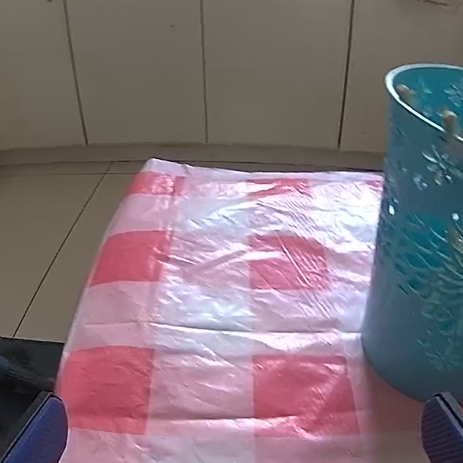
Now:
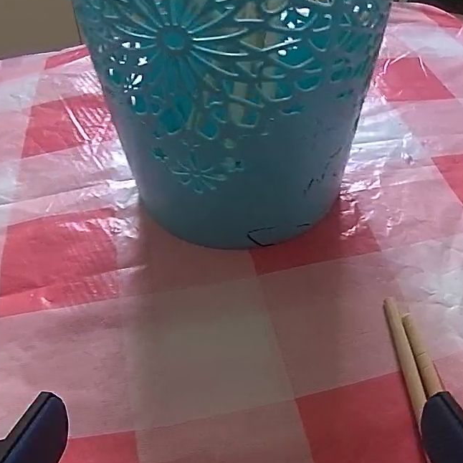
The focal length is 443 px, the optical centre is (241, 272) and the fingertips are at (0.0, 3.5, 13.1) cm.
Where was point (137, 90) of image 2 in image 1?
[435, 302]
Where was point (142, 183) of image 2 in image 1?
[375, 344]
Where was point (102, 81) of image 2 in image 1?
[402, 282]
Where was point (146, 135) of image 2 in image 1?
[417, 325]
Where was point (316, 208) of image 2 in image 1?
out of view
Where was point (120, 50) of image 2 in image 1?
[436, 276]
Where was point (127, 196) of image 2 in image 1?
[353, 347]
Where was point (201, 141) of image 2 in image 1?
[462, 342]
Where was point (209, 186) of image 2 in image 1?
[448, 367]
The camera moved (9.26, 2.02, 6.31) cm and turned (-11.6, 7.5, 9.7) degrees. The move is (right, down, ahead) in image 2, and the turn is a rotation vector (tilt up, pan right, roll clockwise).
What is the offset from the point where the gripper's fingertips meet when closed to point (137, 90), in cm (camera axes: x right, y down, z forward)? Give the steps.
Match in image 1: (435, 302)
Lens distortion: too large to triangulate
Depth by eye ≈ 13.0 cm
Right of the camera ≈ -3.3 cm
Down from the camera ≈ -5.8 cm
From the fingertips = (right, down, depth) − fingertips = (-3.3, -5.8, 13.0) − (0.0, 3.5, 13.1) = (-3.3, -9.3, -0.1) cm
Would the fingertips close on that exact spot? no
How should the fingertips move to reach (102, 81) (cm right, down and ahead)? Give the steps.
Match in image 1: (402, 282)
Lens distortion: too large to triangulate
Depth by eye ≈ 14.1 cm
Right of the camera ≈ -4.9 cm
Down from the camera ≈ -6.8 cm
From the fingertips = (right, down, depth) − fingertips = (-4.9, -6.8, 14.1) − (0.0, 3.5, 13.1) = (-4.9, -10.3, 1.0) cm
Would the fingertips close on that exact spot? no
